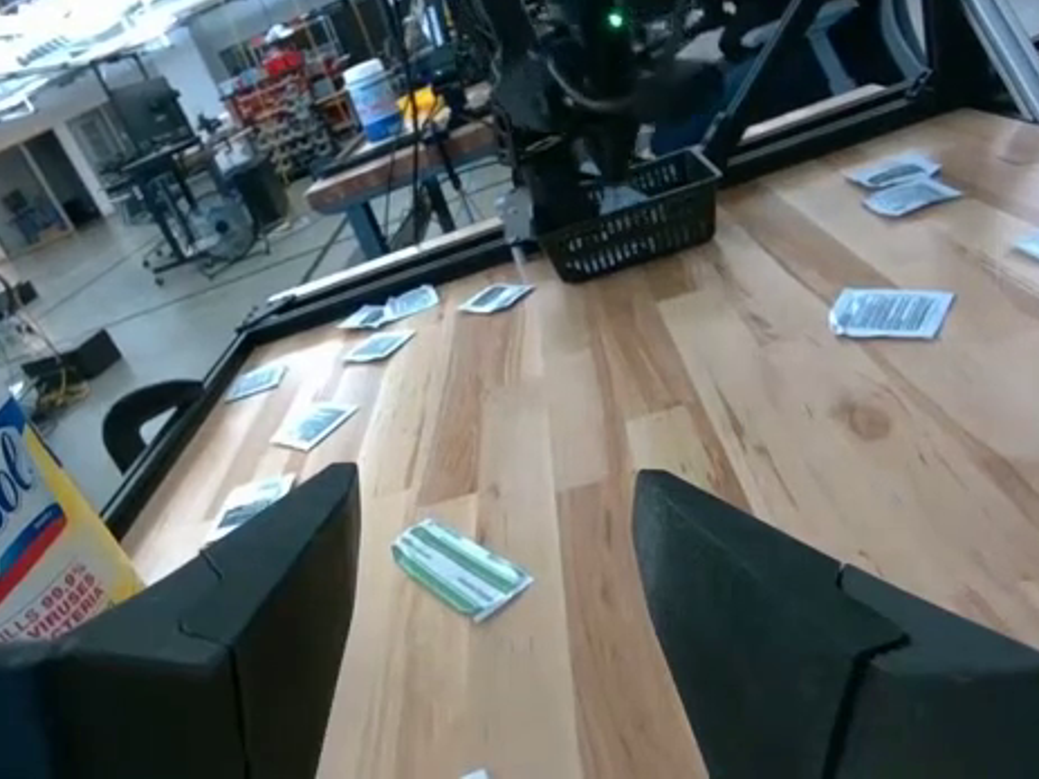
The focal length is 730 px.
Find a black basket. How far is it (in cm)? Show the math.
Location: (656, 227)
Edges: (541, 247), (715, 189)
Size in pixels = sqrt((715 - 541)**2 + (247 - 189)**2) = 183 px
Real size ~ 15.5 cm
Distance = focal length * real size / size in pixels = 730 * 15.5 / 183 = 61.8 cm
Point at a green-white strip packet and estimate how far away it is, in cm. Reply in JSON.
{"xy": [463, 573], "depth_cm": 36.3}
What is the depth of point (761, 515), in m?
0.33
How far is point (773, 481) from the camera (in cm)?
34.3
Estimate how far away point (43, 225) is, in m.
5.02
